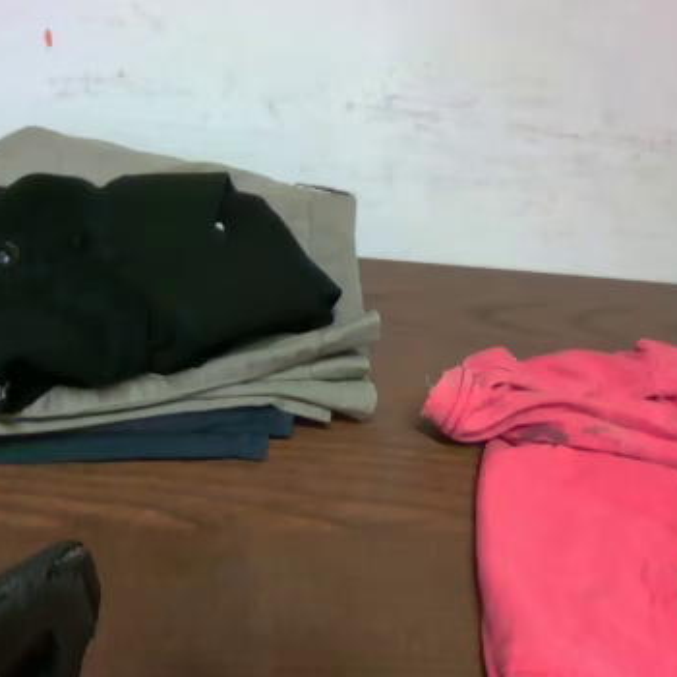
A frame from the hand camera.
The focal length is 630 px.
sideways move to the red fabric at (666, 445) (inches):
6.7 to the right
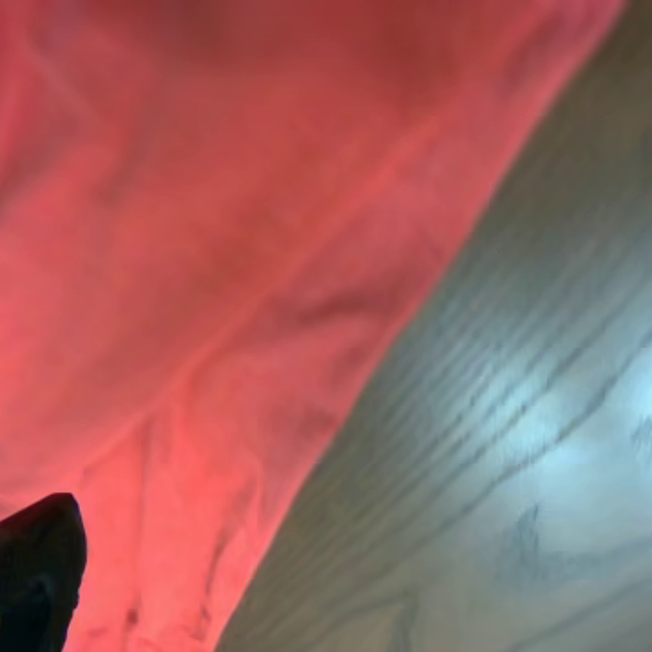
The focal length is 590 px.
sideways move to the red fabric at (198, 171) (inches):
2.4 to the left
